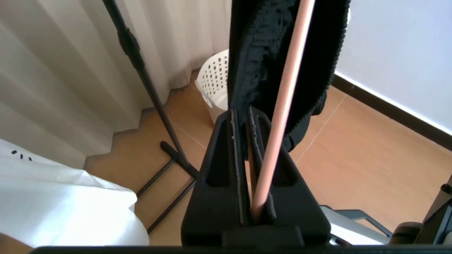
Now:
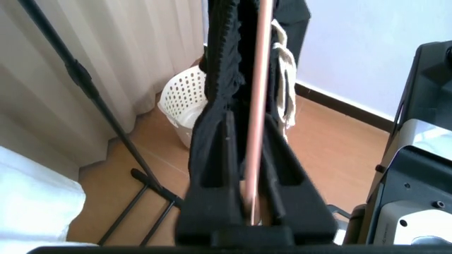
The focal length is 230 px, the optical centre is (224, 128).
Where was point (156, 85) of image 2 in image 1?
[193, 62]
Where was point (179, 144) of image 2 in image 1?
[210, 124]
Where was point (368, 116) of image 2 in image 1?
[416, 122]
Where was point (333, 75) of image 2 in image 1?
[384, 73]
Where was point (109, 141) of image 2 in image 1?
[143, 111]
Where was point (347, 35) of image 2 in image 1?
[411, 29]
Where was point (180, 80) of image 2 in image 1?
[219, 59]
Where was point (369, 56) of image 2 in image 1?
[433, 55]
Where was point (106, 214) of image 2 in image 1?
[134, 180]
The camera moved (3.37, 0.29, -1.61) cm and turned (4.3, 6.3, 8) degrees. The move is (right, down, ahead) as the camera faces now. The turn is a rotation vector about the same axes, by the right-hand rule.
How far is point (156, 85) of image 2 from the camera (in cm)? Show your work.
In image 1: (193, 62)
Lens distortion: small
Without the rotation = (193, 62) rotated by (-4.3, -6.3, -8) degrees = (160, 86)
Parallax in x = 160 − 156 = 4 px, too small to triangulate
Depth ≈ 136.5 cm
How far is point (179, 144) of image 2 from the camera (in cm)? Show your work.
In image 1: (210, 124)
Lens distortion: small
Without the rotation = (210, 124) rotated by (-4.3, -6.3, -8) degrees = (185, 145)
Parallax in x = 185 − 179 = 6 px, too small to triangulate
Depth ≈ 133.5 cm
